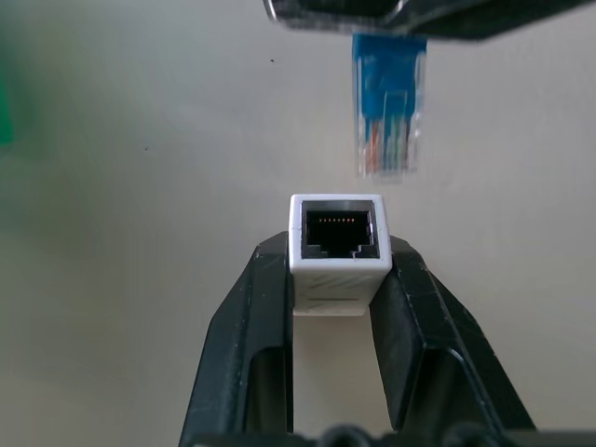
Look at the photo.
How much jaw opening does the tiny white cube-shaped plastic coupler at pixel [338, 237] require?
0.022 m
